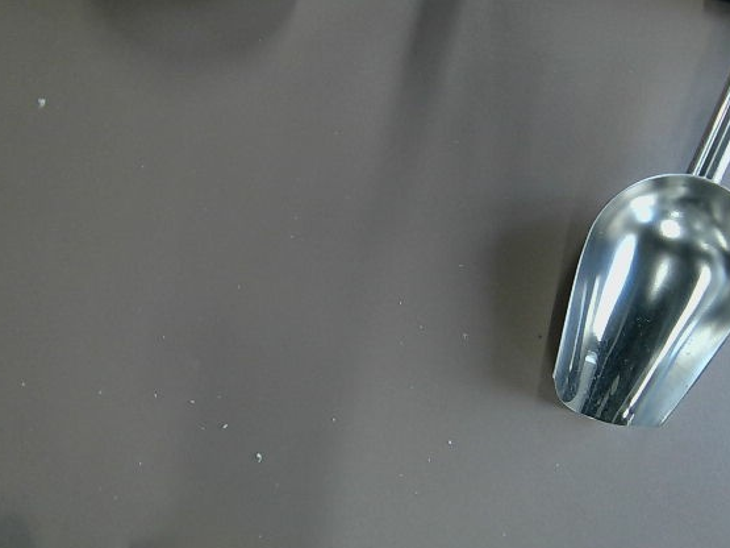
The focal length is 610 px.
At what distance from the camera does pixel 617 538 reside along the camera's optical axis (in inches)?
13.93

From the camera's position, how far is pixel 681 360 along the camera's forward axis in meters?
0.339

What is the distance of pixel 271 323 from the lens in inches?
14.55

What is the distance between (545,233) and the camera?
1.217 feet

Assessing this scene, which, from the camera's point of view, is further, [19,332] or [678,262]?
[19,332]

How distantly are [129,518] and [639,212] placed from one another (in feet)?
1.128

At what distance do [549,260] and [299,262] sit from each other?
153 mm

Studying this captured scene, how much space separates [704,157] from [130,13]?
1.165 feet

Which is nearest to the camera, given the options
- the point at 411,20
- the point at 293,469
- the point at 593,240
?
the point at 593,240

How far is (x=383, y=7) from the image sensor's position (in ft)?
1.267

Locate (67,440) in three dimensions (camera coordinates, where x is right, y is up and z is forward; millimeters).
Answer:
(-175, -98, 366)

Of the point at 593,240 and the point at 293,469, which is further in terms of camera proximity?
the point at 293,469

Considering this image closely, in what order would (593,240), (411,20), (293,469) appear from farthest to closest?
(411,20), (293,469), (593,240)

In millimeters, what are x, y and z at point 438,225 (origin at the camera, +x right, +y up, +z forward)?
(45, 30, 373)

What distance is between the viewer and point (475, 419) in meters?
0.362

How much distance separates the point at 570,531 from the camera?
0.355m

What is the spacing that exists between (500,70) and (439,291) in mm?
145

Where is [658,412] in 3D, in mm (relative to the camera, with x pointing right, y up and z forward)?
(168, -79, 342)

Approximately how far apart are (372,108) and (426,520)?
0.825 feet

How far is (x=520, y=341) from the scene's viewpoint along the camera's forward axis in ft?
1.199

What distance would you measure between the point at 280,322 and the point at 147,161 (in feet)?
0.424

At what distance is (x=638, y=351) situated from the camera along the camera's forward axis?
1.129 ft

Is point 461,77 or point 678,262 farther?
point 461,77
